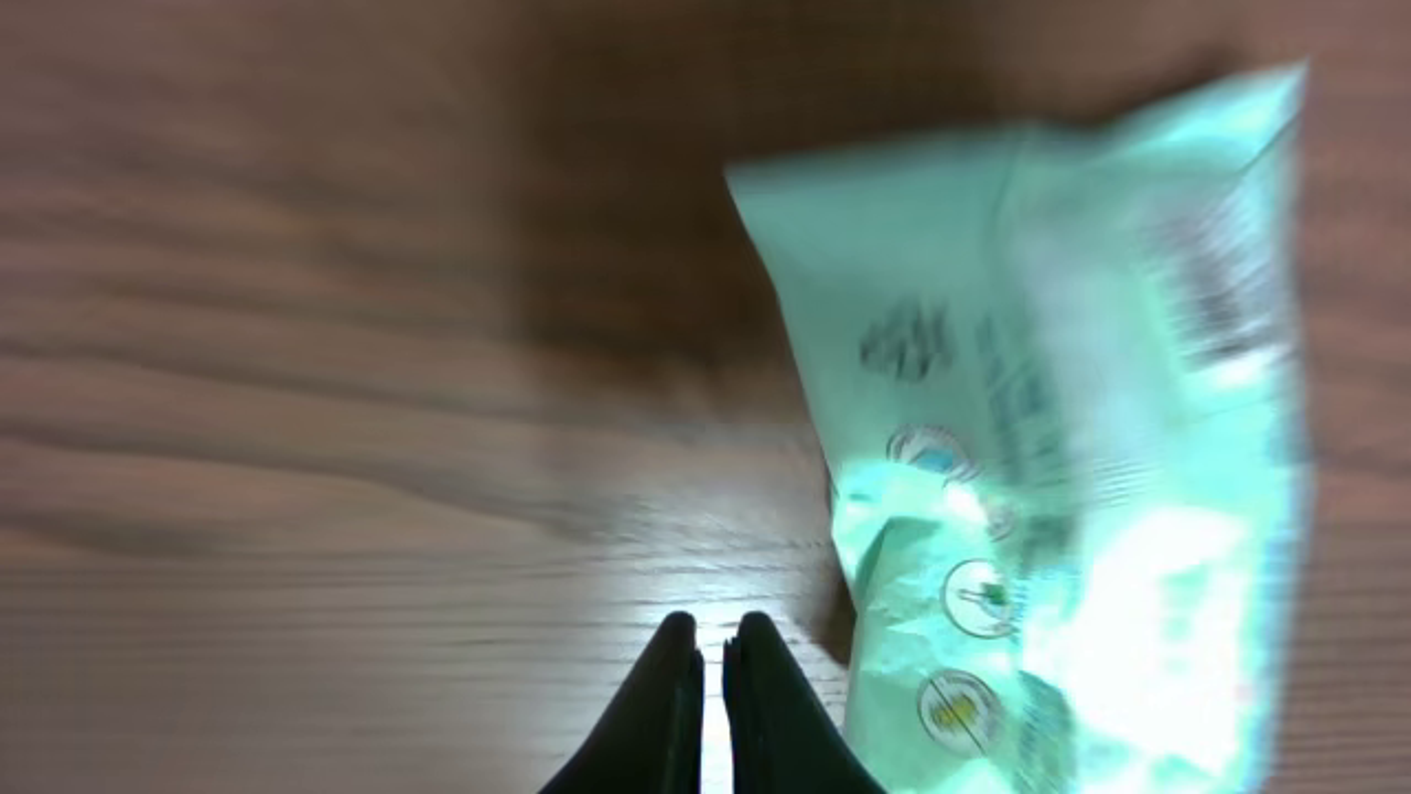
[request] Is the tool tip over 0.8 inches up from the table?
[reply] Yes
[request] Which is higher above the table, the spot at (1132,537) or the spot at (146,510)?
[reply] The spot at (1132,537)
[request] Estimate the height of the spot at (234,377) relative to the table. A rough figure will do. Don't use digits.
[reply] Zero inches
